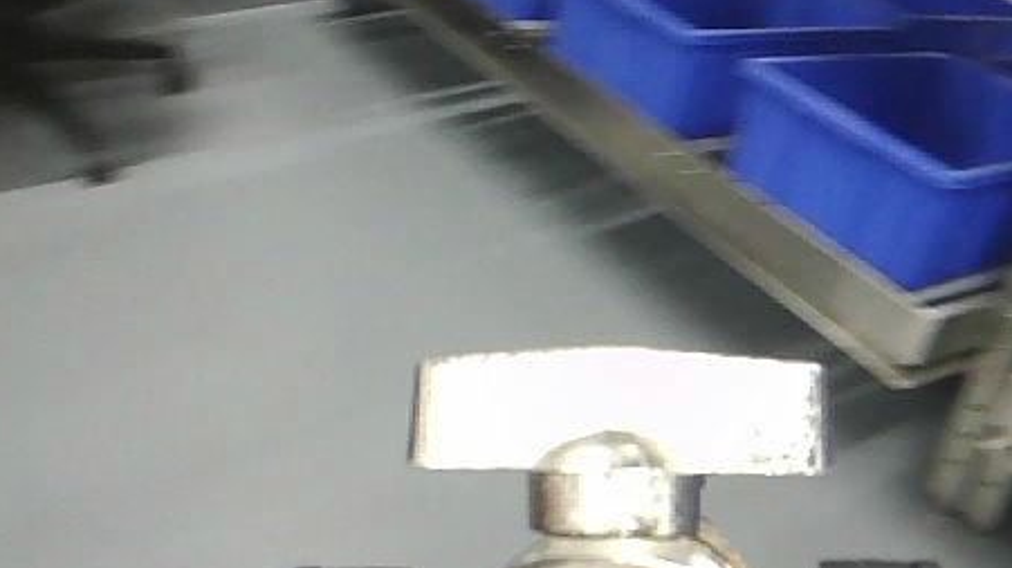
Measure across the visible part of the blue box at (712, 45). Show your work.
Actual size ~ 54.3 cm
Endpoints: (550, 43), (891, 48)
Apparent size = sqrt((891 - 550)**2 + (48 - 43)**2) = 341 px
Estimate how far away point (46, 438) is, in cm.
143.5
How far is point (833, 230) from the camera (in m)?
1.441
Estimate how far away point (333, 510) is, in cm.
137.3
